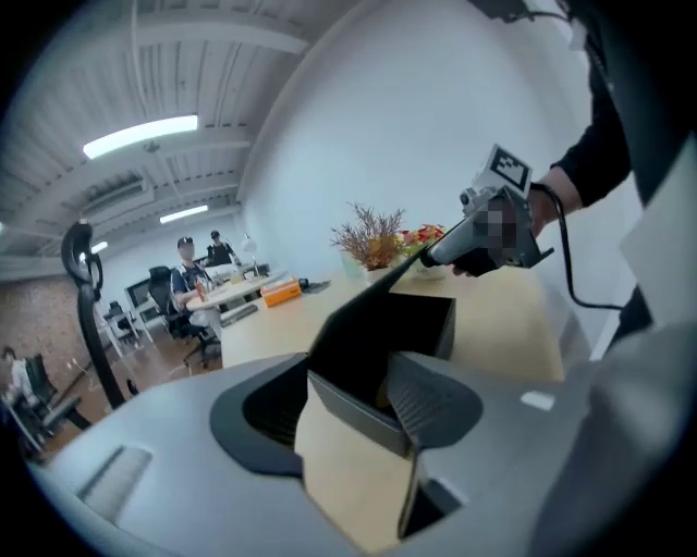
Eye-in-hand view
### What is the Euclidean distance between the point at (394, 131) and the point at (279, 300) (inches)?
46.3

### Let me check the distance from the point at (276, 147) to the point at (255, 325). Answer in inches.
94.3

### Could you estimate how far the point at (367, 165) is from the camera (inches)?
41.7

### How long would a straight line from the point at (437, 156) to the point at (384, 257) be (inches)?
29.2

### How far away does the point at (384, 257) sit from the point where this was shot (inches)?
19.7

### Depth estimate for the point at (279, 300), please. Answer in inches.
25.9

